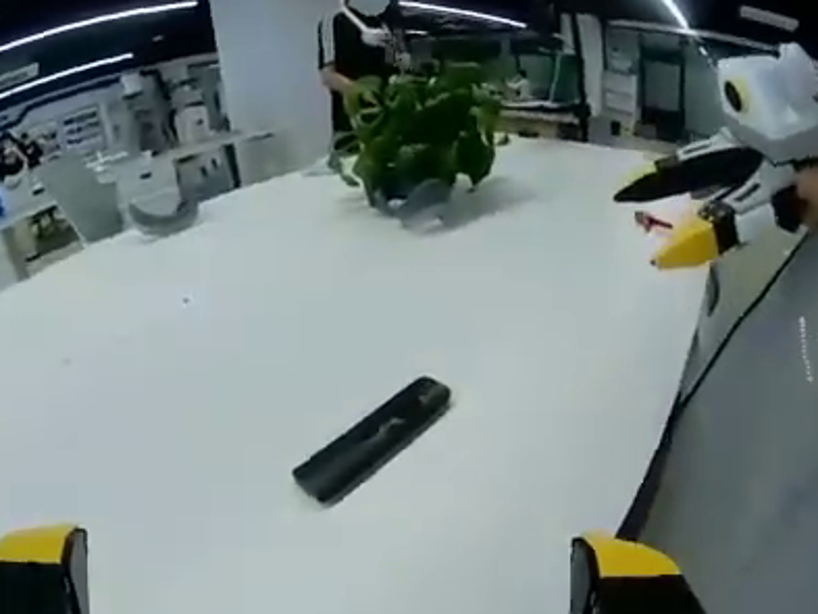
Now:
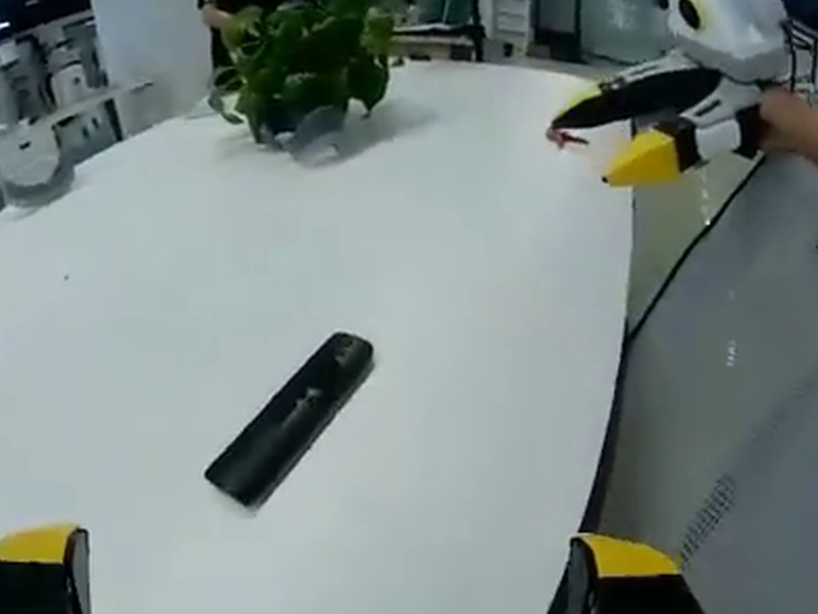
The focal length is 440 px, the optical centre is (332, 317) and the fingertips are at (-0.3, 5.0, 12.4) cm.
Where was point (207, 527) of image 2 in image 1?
[283, 519]
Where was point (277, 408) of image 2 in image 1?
[361, 430]
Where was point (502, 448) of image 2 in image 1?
[549, 484]
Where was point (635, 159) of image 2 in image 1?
[682, 242]
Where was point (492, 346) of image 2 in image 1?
[554, 401]
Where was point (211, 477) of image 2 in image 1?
[296, 475]
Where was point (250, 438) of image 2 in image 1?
[334, 451]
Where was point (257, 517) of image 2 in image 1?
[329, 514]
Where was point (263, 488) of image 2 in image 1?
[340, 489]
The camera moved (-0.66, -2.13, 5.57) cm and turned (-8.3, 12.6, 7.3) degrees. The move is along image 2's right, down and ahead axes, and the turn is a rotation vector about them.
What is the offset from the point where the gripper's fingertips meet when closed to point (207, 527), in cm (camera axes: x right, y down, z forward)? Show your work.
Match in image 1: (283, 519)
Lens distortion: too large to triangulate
Depth by eye: about 24.2 cm
Right of the camera: about -7.7 cm
Down from the camera: about 13.0 cm
Offset = (right, down, depth) - fingertips = (-7.7, 13.0, 24.2) - (-0.3, 5.0, 12.4) = (-7.4, 8.0, 11.8) cm
Between the fingers? no
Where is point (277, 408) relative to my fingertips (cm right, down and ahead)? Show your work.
Match in image 1: (361, 430)
Lens distortion: small
With the camera's turn undone = (361, 430) rotated by (8.3, -12.6, -7.3) degrees = (274, 366)
Disparity in y = 366 - 408 = -42 px
Pixels from centre = 366 - 317 = 49 px
Depth = (focal length * move down - pixels from centre * move ahead) / disparity = (440 * (-2.13) - 49 * 5.57) / (-42) = (-937.2 - 272.93) / (-42) = -1210.13 / (-42) = 28.8 cm
Right of the camera = (x - centre x) * depth / focal length = (277 - 332) * 28.8 / 440 = -3.6 cm
Down from the camera = (y - centre y) * depth / focal length = (408 - 317) * 28.8 / 440 = 6.0 cm
Offset = (right, down, depth) - fingertips = (-3.6, 6.0, 28.8) - (-0.3, 5.0, 12.4) = (-3.3, 1.0, 16.4) cm
Between the fingers? no
